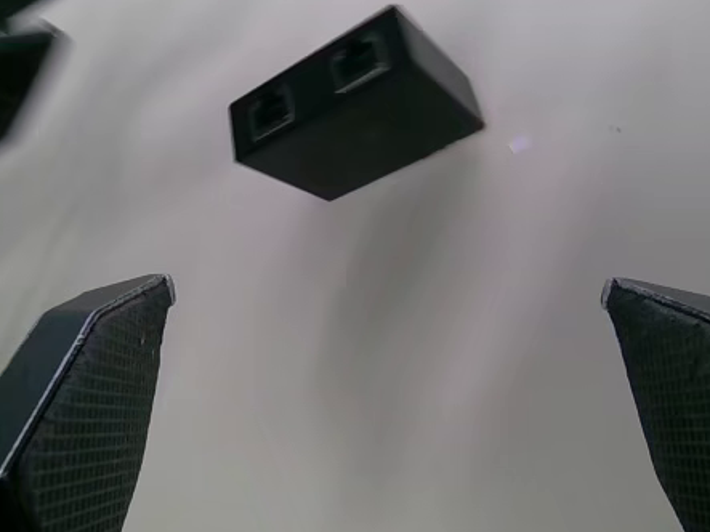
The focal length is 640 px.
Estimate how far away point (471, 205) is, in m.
0.175
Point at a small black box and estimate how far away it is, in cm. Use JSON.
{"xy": [380, 100], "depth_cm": 15.4}
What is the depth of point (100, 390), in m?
0.071
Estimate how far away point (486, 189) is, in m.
0.174
